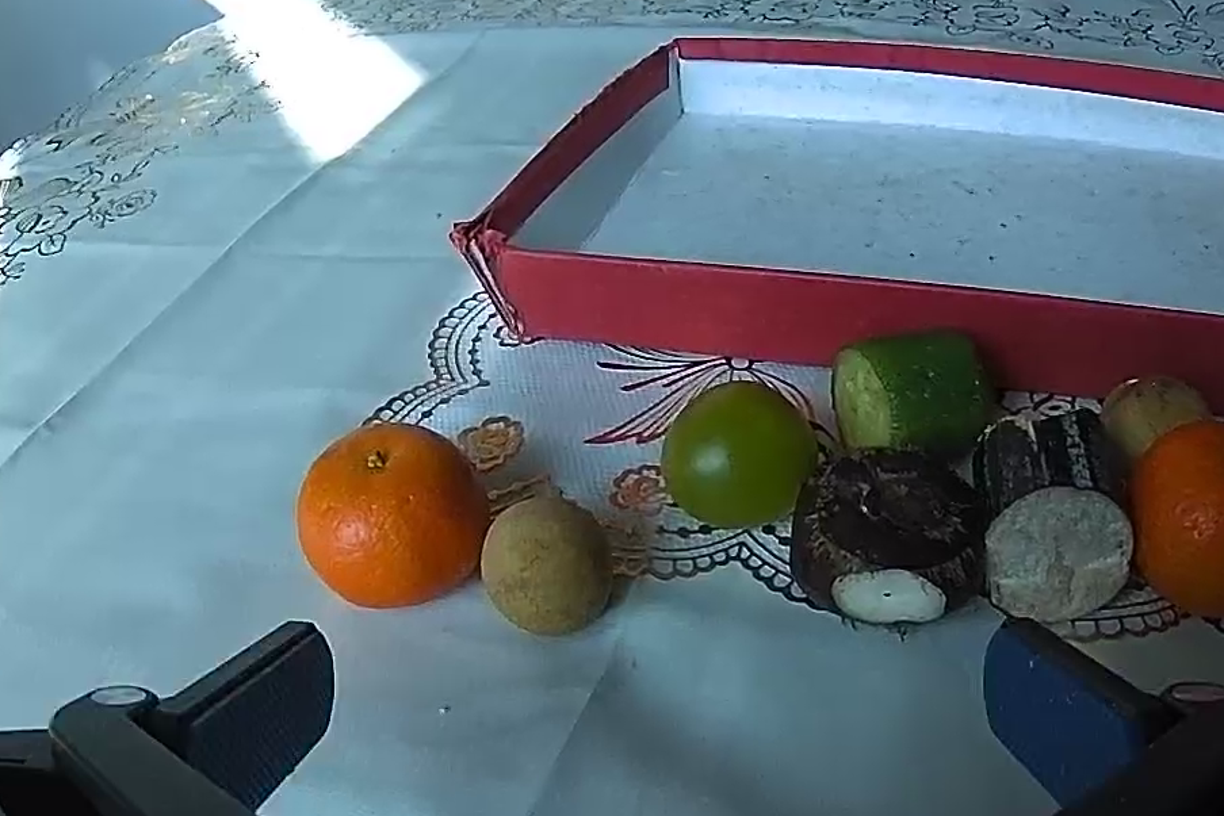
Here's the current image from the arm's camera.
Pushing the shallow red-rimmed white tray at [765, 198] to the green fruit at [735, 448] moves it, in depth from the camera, closer
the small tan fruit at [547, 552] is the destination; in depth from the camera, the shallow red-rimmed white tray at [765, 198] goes closer
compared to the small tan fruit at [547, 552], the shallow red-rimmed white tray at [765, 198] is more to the right in this shot.
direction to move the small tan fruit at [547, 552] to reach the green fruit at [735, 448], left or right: right
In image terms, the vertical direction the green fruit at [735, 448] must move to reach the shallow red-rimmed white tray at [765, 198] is up.
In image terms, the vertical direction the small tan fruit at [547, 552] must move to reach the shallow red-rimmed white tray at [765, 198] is up.
